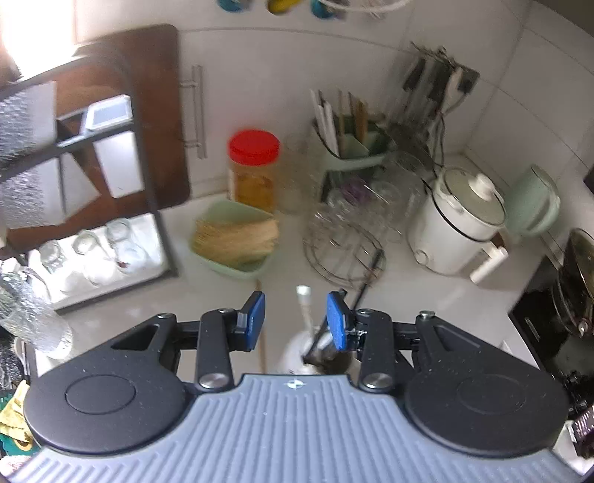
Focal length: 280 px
point (383, 284) vs point (193, 252) nearer camera: point (193, 252)
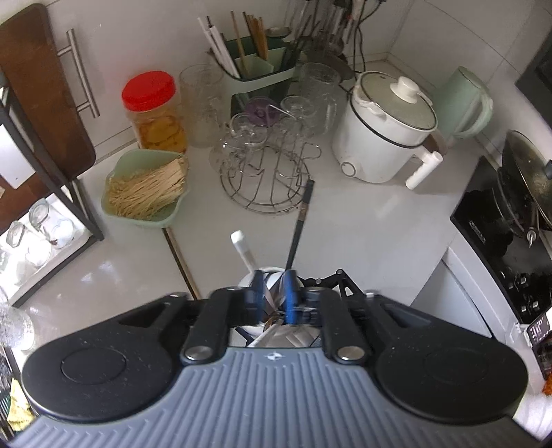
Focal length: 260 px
point (457, 231) vs point (104, 153) nearer camera: point (104, 153)
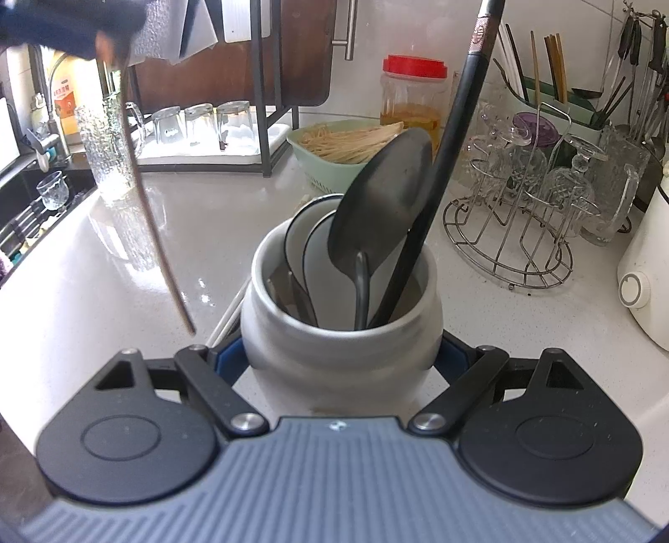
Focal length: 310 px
point (224, 268) vs point (255, 319) nearer camera: point (255, 319)
